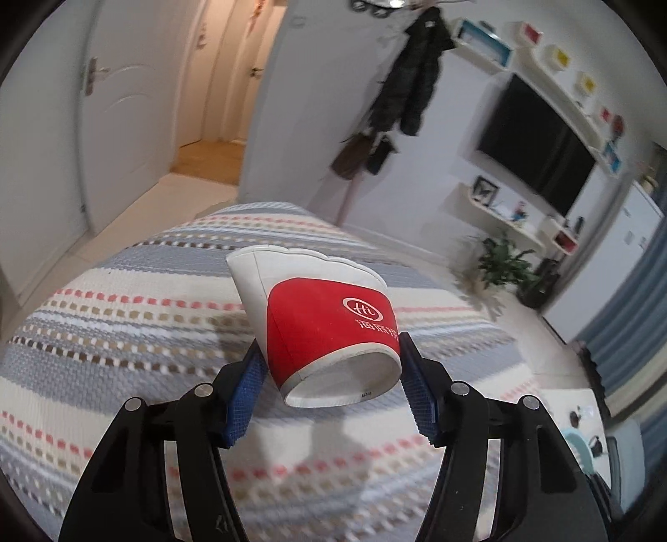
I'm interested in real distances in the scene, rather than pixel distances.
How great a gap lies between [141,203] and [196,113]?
4.875ft

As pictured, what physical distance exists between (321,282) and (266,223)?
0.233 metres

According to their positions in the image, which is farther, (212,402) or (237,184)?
(237,184)

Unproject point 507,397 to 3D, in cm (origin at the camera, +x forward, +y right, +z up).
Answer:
(23.5, 21.3, -14.9)

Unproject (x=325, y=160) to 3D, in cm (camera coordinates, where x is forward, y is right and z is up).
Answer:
(147.6, -4.9, 71.3)

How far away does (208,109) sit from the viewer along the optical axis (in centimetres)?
228.3

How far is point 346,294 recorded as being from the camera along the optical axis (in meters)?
0.108

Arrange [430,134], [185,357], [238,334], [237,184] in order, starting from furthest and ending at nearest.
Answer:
[237,184] → [430,134] → [238,334] → [185,357]

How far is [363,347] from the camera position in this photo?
0.089 metres

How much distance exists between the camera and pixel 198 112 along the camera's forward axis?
2.146m

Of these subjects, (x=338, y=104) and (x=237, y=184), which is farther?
(x=237, y=184)

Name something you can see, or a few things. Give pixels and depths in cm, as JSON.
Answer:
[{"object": "striped cloth", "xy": [125, 334], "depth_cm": 15.2}]

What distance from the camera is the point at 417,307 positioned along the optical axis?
29.5cm

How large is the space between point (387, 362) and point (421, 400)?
2.2 cm

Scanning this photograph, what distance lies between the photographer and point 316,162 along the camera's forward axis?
58.60 inches

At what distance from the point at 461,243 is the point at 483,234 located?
193 mm

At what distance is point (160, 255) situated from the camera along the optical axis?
21.8cm

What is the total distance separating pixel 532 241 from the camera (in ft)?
5.431
